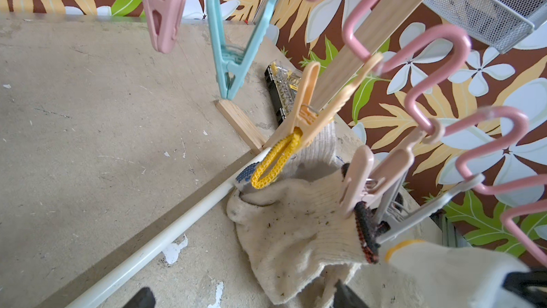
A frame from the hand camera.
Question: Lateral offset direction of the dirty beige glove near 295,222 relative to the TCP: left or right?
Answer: Right.

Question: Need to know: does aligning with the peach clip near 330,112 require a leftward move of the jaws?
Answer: no

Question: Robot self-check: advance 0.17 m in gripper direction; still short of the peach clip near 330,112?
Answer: no

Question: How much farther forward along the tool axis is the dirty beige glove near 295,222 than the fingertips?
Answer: Close to 4.3 in.

